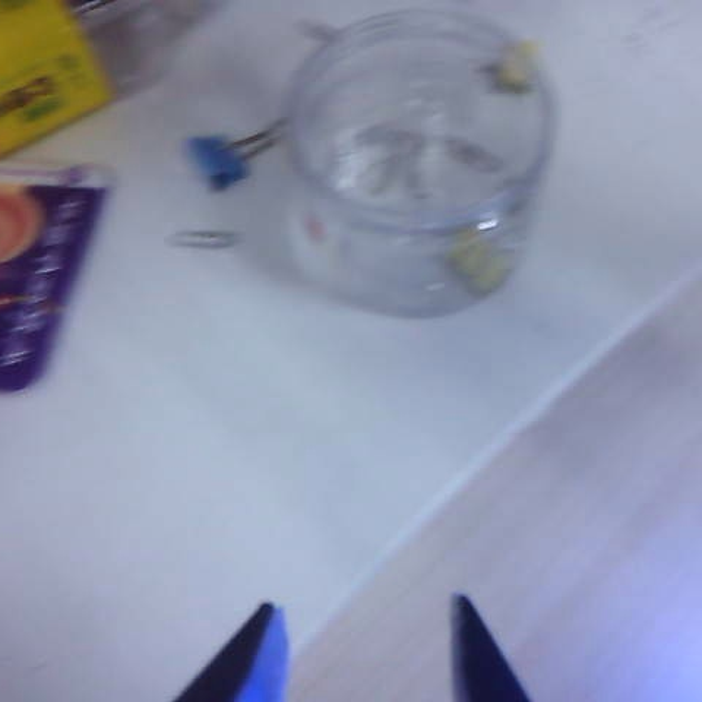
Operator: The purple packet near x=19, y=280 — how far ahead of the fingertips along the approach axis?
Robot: 7.5 inches
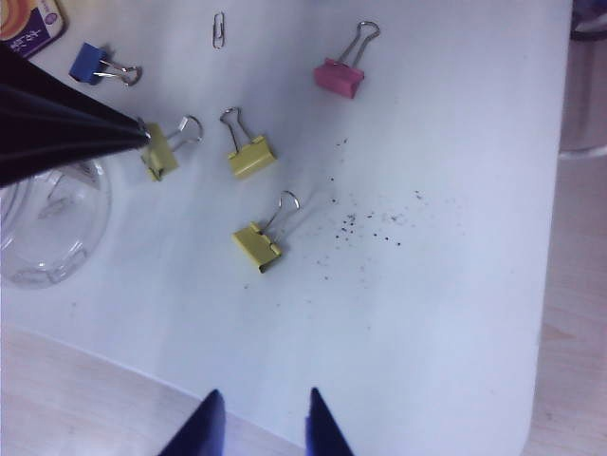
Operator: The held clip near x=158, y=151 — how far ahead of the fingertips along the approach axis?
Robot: 5.5 inches
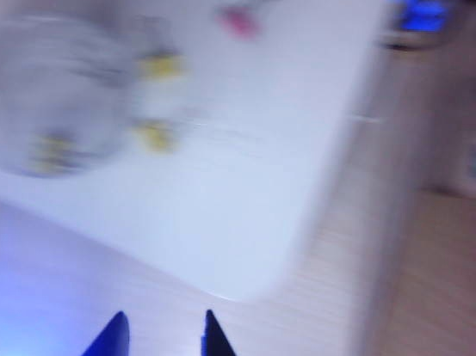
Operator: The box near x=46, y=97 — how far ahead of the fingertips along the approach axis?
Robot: 8.1 inches
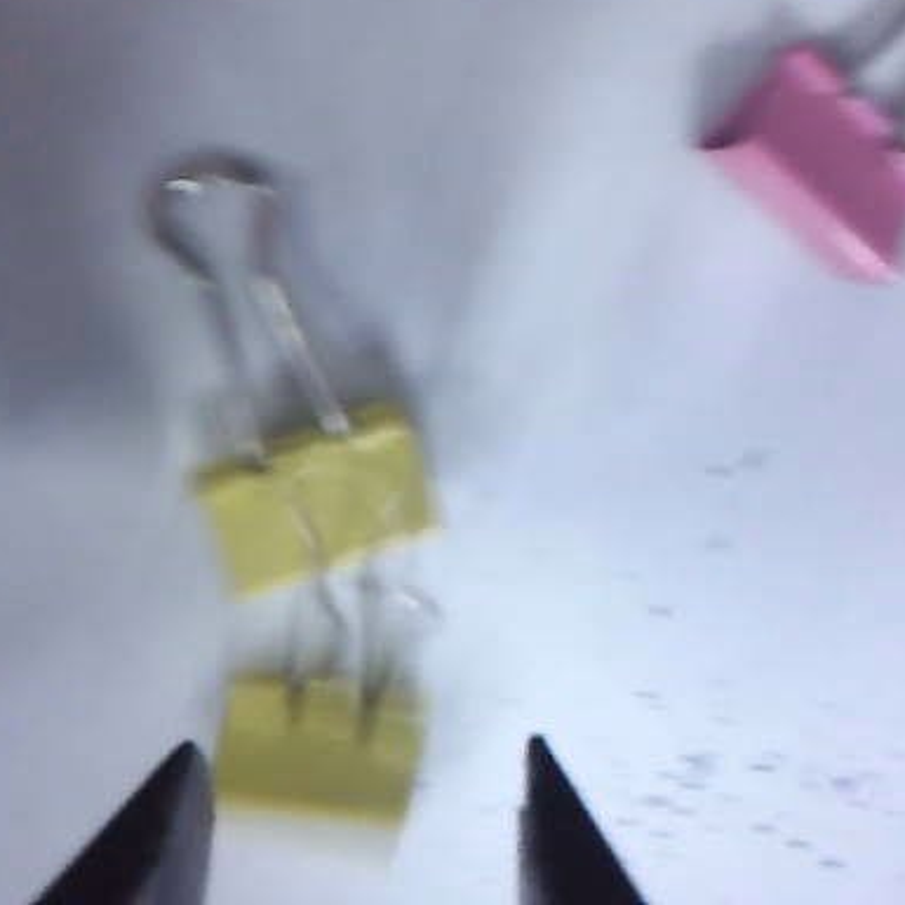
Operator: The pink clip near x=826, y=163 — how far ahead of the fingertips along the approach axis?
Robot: 2.1 inches
